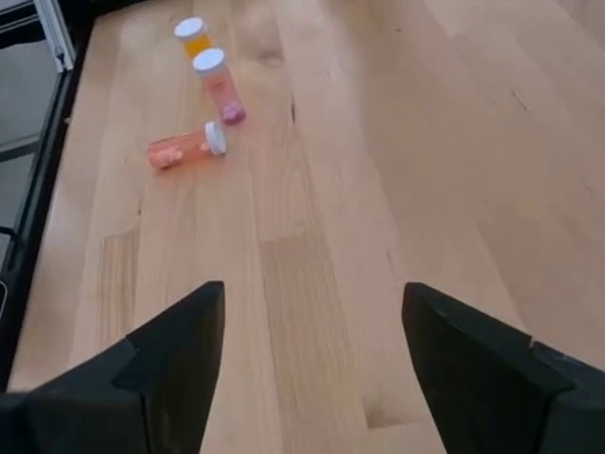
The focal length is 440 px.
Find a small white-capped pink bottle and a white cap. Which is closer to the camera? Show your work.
Small white-capped pink bottle: at (209, 63), depth ≈ 34.1 cm
White cap: at (191, 27), depth ≈ 37.7 cm
Compare the depths: 34.1 < 37.7
Answer: small white-capped pink bottle
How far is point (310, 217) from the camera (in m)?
0.311
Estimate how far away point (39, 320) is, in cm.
32.3
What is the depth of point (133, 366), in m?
0.063
